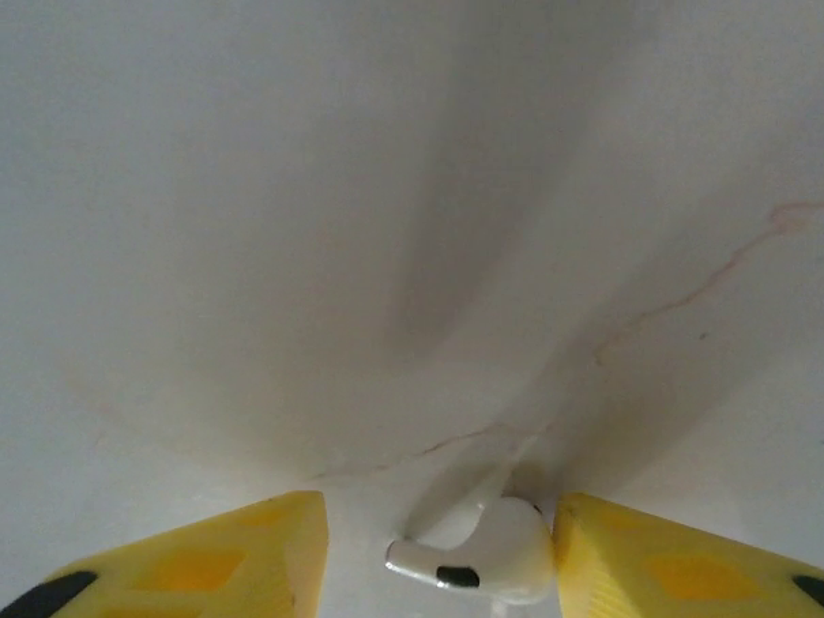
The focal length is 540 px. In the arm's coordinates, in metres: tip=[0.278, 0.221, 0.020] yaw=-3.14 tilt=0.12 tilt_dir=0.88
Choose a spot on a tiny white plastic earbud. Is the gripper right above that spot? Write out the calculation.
Tiny white plastic earbud: at (504, 561)
Spot straight below the gripper: (440, 517)
Offset right in the picture: about 0.011 m
Offset up in the picture: about 0.002 m
Picture right, in the arm's axes = (cos(yaw), sin(yaw)) = (cos(-3.14), sin(-3.14)) = (-1.000, -0.002)
Picture up, in the arm's axes = (-sin(yaw), cos(yaw)) = (0.002, -1.000)
Move = offset right * picture right + offset up * picture up = 0.011 * (-1.000, -0.002) + 0.002 * (0.002, -1.000) = (-0.011, -0.002) m
New position = tip + move = (0.278, 0.221) + (-0.011, -0.002) = (0.267, 0.219) m
Distance to move = sqrt((-0.011)^2 + (-0.002)^2) = 0.011 m
Lined up (within 0.02 m)? 0.011 < 0.02, so yes
